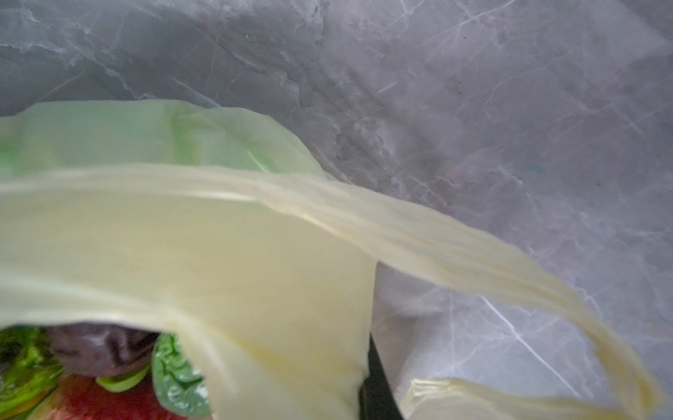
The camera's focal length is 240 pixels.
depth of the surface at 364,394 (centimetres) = 6.7
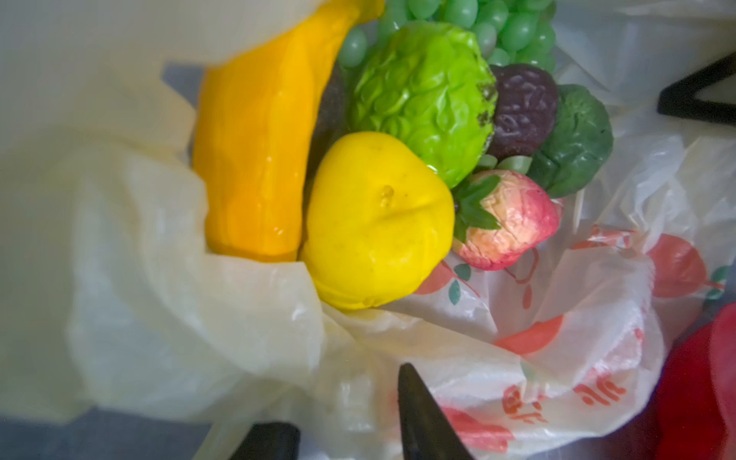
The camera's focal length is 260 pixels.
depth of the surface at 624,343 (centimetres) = 12.5
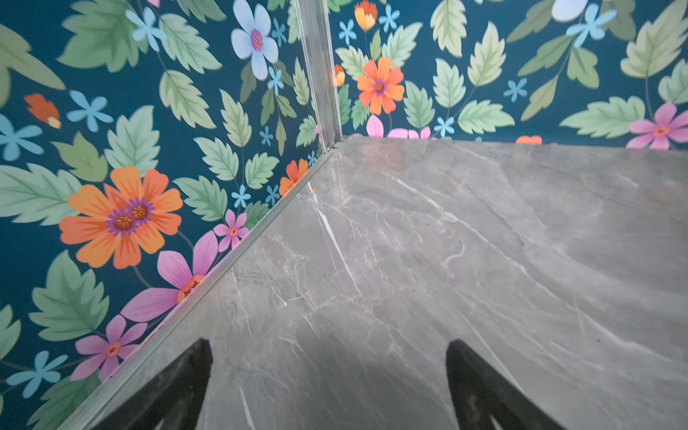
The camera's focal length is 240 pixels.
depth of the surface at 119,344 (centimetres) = 25.8
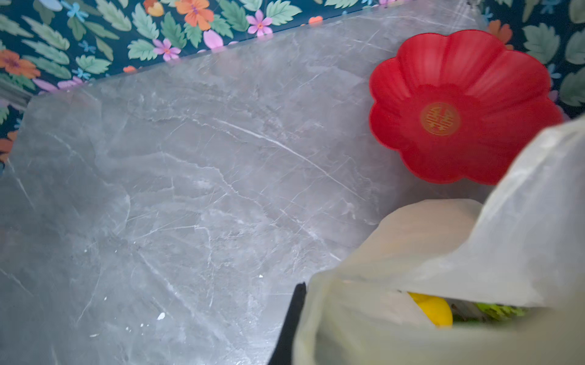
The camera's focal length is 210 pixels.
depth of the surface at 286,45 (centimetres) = 46.0
